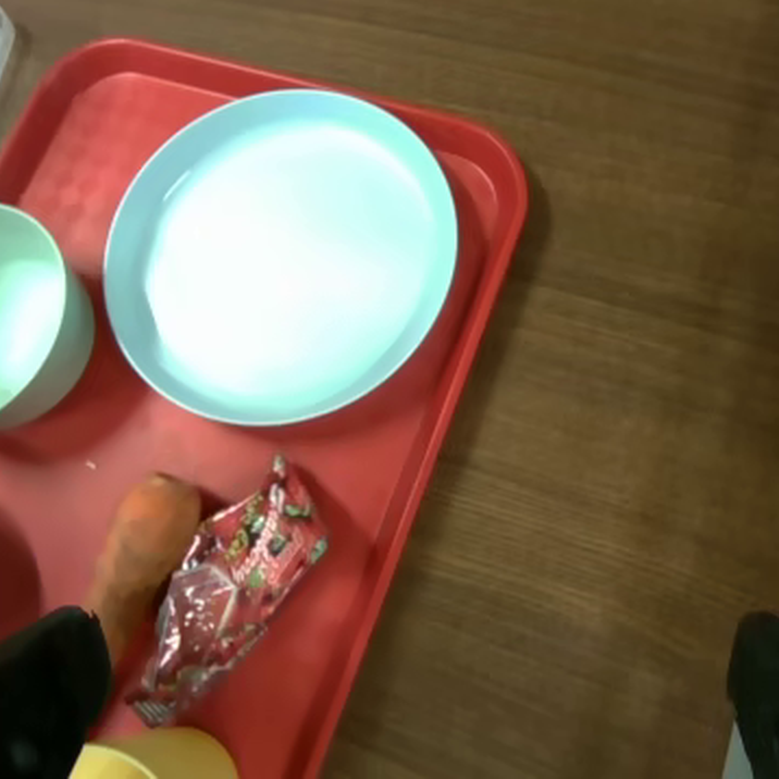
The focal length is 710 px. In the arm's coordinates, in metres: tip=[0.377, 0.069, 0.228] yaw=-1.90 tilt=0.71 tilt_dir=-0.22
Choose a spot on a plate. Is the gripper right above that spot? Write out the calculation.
Plate: at (281, 249)
Going straight down, the gripper lands at: (465, 602)
Error right in the image ≈ -0.095 m
Error up in the image ≈ 0.179 m
Image right, in the arm's axes = (cos(yaw), sin(yaw)) = (cos(-1.90), sin(-1.90)) = (-0.323, -0.946)
Image up, in the arm's axes = (-sin(yaw), cos(yaw)) = (0.946, -0.323)
Move = error right * image right + error up * image up = -0.095 * (-0.323, -0.946) + 0.179 * (0.946, -0.323) = (0.200, 0.032) m
Target = tip + move = (0.377, 0.069) + (0.200, 0.032) = (0.577, 0.101) m
Length of the move = sqrt(0.200^2 + 0.032^2) = 0.203 m
Lined up (within 0.02 m)? 0.203 >= 0.02, so no
